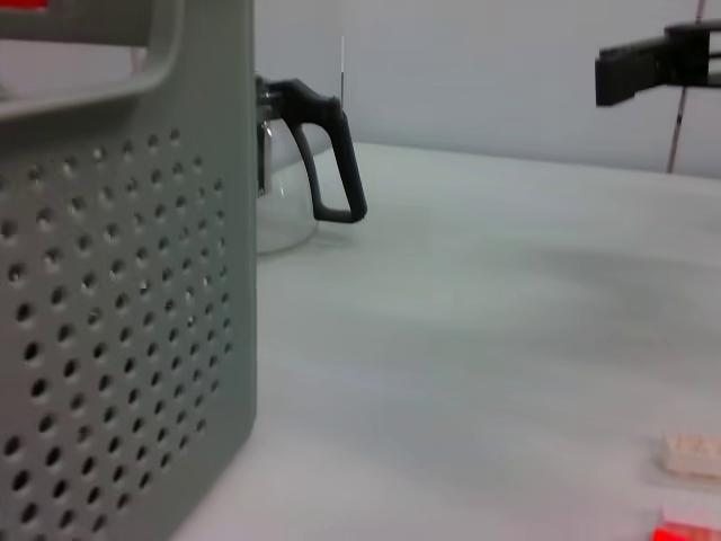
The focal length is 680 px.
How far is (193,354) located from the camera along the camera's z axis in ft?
0.752

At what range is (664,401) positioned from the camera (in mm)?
333

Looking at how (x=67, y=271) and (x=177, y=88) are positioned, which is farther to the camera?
(x=177, y=88)

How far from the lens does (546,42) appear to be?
0.755 metres

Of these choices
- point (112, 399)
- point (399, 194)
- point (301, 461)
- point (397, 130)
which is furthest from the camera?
point (397, 130)

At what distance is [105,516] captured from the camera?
19.9 cm

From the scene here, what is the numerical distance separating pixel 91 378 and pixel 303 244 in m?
0.345

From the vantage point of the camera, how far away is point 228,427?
0.262 meters

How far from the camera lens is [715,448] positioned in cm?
28.3

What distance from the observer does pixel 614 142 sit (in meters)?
0.765

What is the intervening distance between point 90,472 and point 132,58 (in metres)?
0.395

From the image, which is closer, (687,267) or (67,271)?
(67,271)

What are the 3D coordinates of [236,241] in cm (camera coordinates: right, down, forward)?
(-4.2, -1.2, 24.4)

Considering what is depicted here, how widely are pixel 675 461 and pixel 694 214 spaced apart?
1.291 feet

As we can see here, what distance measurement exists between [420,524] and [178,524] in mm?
87

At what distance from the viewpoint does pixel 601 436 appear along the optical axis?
30.5cm

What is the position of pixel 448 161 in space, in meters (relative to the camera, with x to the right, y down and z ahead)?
(0.109, -0.130, 0.786)
